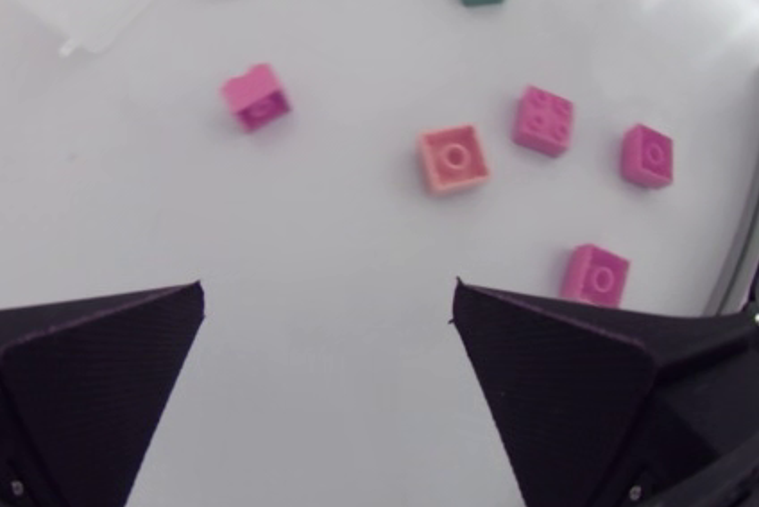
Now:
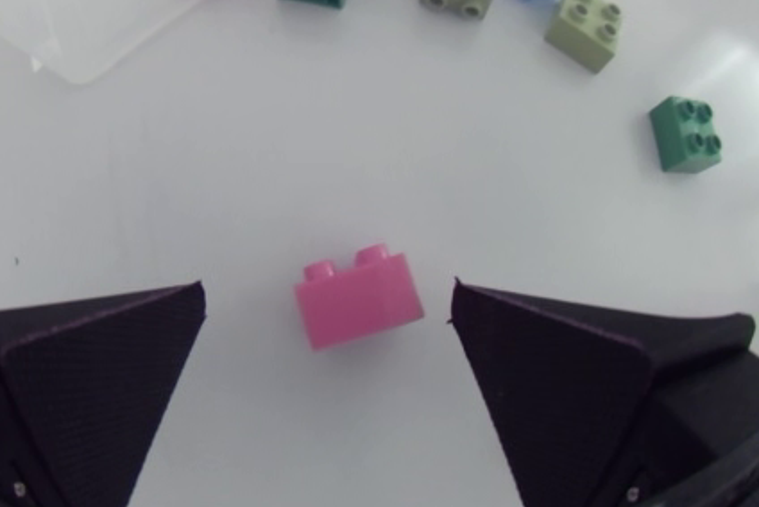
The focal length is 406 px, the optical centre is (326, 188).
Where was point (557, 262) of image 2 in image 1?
[381, 68]
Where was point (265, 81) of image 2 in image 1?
[201, 22]
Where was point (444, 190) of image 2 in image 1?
[303, 47]
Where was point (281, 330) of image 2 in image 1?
[226, 136]
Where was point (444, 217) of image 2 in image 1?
[305, 59]
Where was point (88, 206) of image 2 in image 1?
[114, 112]
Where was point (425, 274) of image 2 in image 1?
[298, 89]
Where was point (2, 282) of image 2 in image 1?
[62, 177]
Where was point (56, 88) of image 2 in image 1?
[82, 62]
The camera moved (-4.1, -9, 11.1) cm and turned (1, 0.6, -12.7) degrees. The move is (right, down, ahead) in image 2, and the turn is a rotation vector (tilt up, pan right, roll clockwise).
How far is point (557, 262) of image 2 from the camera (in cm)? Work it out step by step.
Same point in image 1: (381, 68)
Lens distortion: too large to triangulate
Depth by eye ≈ 13.5 cm
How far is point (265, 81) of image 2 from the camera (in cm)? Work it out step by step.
Same point in image 1: (201, 22)
Lens distortion: too large to triangulate
Depth by eye ≈ 15.8 cm
